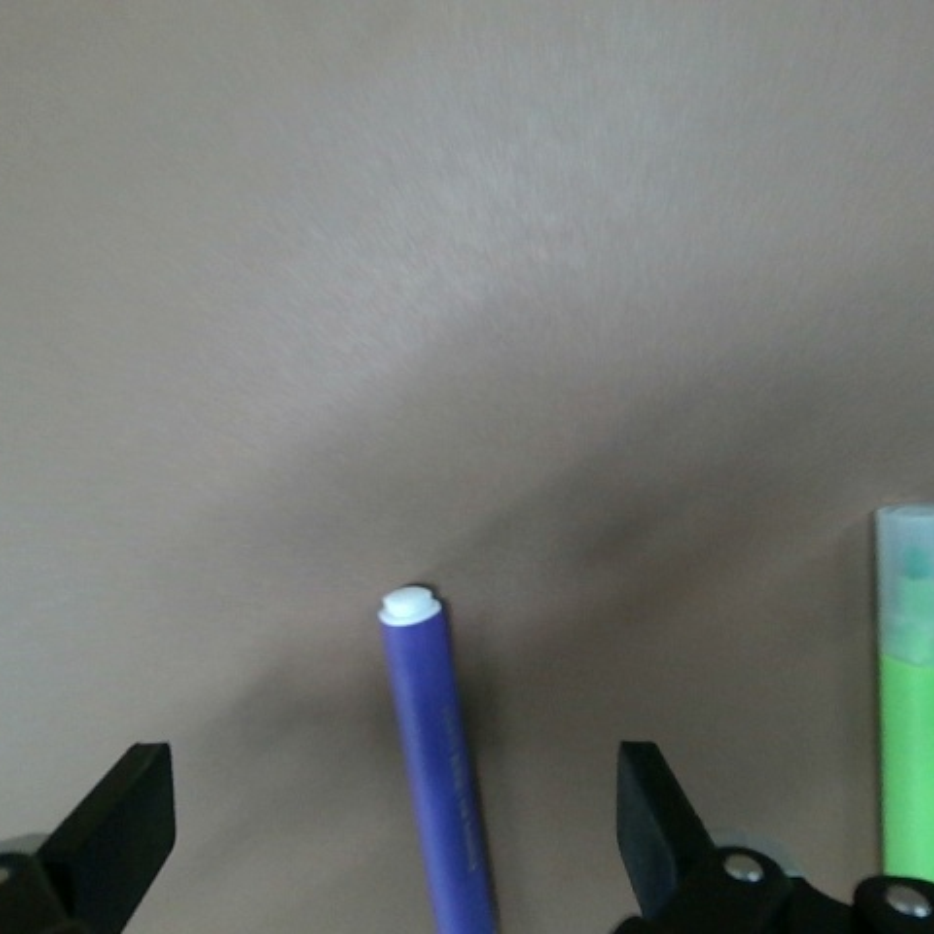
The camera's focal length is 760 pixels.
Operator: The gripper tips — how far from the green pen at x=915, y=534?
a: 13.0 cm b: 52.0 cm c: 26.0 cm
Robot: a: 13.0 cm
